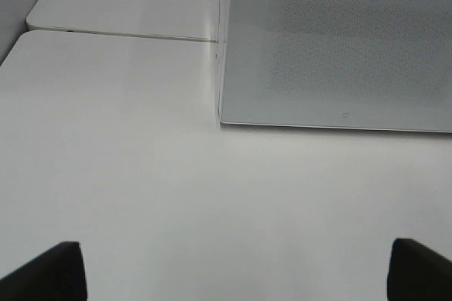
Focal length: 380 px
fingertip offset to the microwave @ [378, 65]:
right 16.5 cm, up 2.7 cm, forward 35.1 cm
